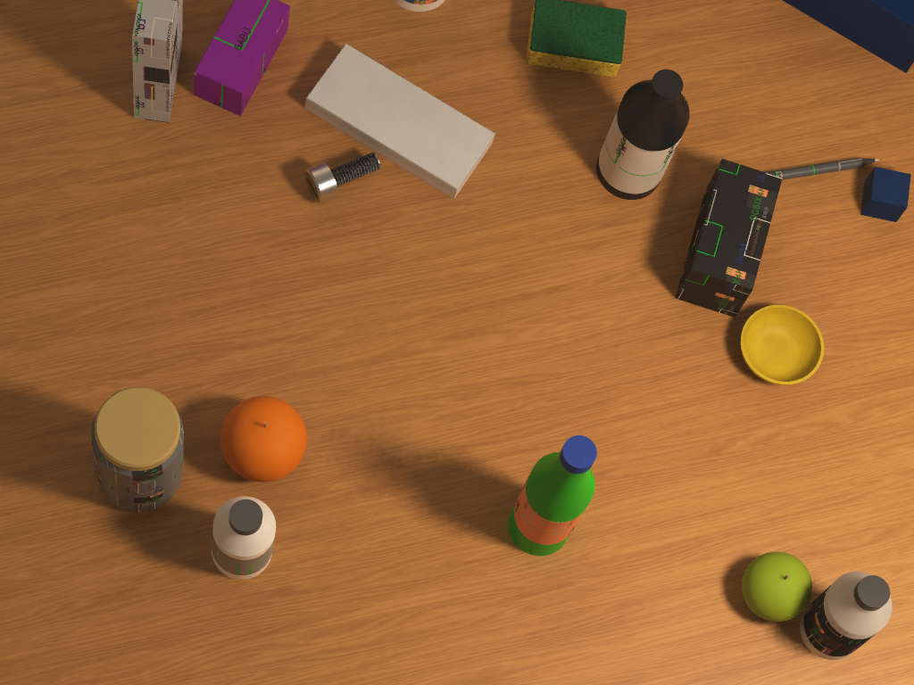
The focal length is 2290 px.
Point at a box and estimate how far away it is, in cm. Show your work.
Location: (399, 120)
Edges: (323, 74), (475, 166)
Apparent span = √((475 − 323)² + (166 − 74)²) = 178 px
True span ≈ 18.0 cm
Depth = focal length × true span / apparent span = 2290 × 18.0 / 178 = 231.6 cm
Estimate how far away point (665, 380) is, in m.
2.260
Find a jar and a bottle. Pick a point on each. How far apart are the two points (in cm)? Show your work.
Jar: pixel (137, 449), depth ≈ 202.9 cm
Bottle: pixel (554, 498), depth ≈ 203.6 cm
Offset in the image plane ≈ 37.3 cm
Depth offset = 203.6 − 202.9 = 0.7 cm
Straight-line distance = √(offset in the image plane² + depth offset²) = √(37.3² + 0.7²) = 37.3 cm
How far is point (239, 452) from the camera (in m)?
2.116
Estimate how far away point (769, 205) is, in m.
2.256
